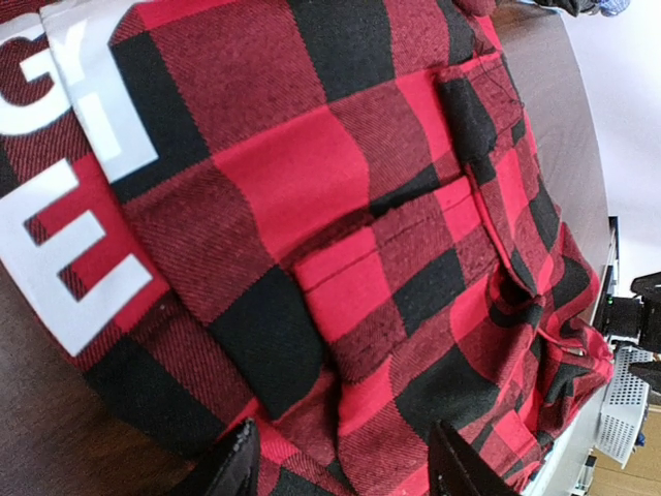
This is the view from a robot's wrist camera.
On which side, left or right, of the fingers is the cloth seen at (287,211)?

Hmm, left.

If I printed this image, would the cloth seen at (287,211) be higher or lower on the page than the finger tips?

The cloth seen at (287,211) is higher in the image.

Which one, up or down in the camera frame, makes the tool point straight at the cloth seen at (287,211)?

Up, in the camera frame.

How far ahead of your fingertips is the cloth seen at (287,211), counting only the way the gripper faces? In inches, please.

Estimated 0.9 inches.

